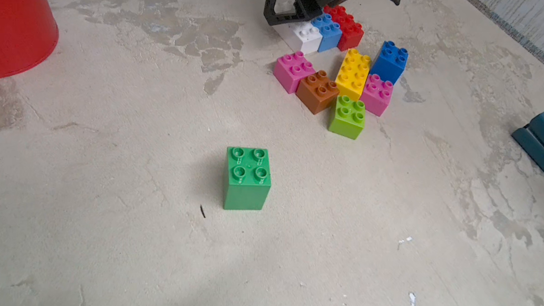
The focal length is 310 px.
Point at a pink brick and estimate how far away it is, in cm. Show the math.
Pixel: (294, 69)
Opposite edges: (279, 81), (305, 59)
Size in pixels = √((305 − 279)² + (81 − 59)²) = 34 px
Physical size ≈ 3.7 cm
Distance from the camera = focal length × physical size / size in pixels = 310 × 3.7 / 34 = 33.7 cm
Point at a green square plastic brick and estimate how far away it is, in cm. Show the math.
Pixel: (248, 176)
Opposite edges: (226, 177), (270, 180)
Size in pixels = √((270 − 226)² + (180 − 177)²) = 44 px
Physical size ≈ 3.2 cm
Distance from the camera = focal length × physical size / size in pixels = 310 × 3.2 / 44 = 22.5 cm
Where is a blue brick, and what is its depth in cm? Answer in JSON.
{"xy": [391, 59], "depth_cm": 34.4}
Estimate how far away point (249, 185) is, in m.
0.229
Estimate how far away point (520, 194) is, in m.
0.355
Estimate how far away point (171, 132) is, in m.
0.270
